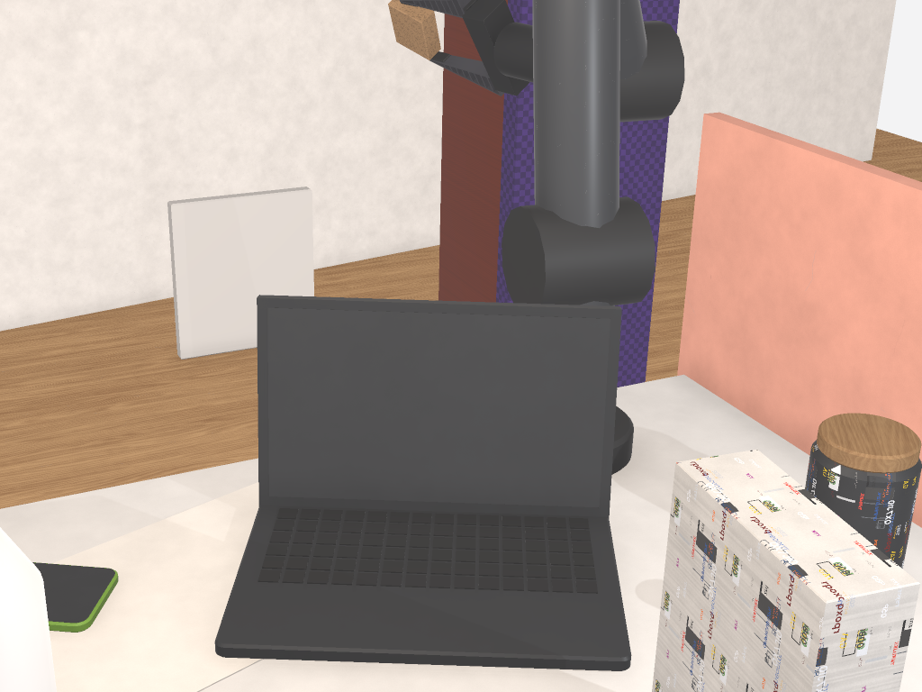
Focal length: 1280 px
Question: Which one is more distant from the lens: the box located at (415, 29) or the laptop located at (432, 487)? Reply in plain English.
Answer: It would be the box.

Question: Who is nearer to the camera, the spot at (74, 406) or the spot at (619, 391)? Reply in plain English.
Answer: The spot at (619, 391) is nearer.

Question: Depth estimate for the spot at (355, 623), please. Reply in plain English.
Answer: Somewhere near 0.94 m.

